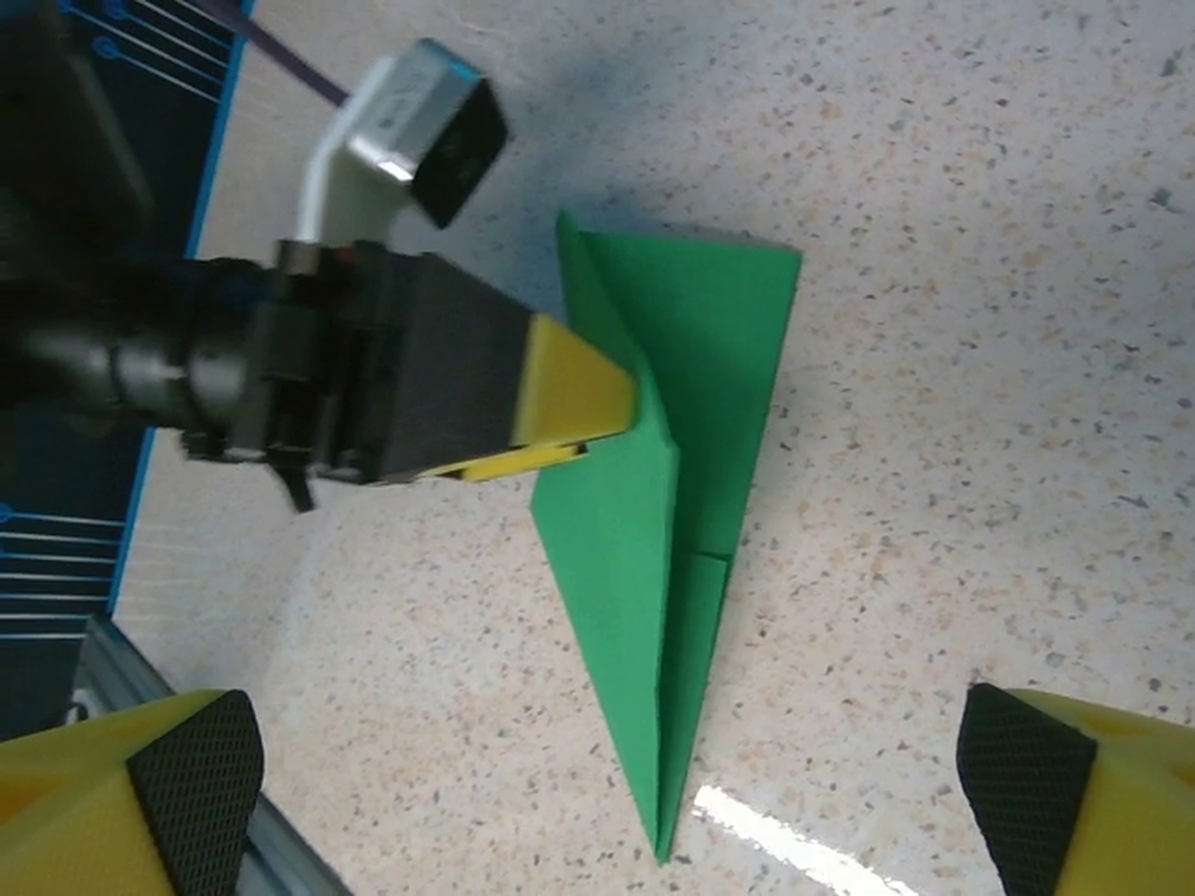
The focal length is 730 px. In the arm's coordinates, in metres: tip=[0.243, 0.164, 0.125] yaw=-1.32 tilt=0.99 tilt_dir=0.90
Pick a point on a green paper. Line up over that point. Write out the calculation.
Green paper: at (641, 518)
Where the gripper would land: (937, 691)
Error right in the picture ≈ -0.071 m
Error up in the picture ≈ 0.048 m
Picture right, in the arm's axes = (cos(yaw), sin(yaw)) = (cos(-1.32), sin(-1.32)) = (0.248, -0.969)
Picture up, in the arm's axes = (-sin(yaw), cos(yaw)) = (0.969, 0.248)
Move = error right × picture right + error up × picture up = -0.071 × (0.248, -0.969) + 0.048 × (0.969, 0.248) = (0.029, 0.081) m
Goal = tip + move = (0.243, 0.164) + (0.029, 0.081) = (0.272, 0.245) m
Length of the move = √(0.029² + 0.081²) = 0.086 m
Lined up already (within 0.02 m)? 0.086 ≥ 0.02, so no
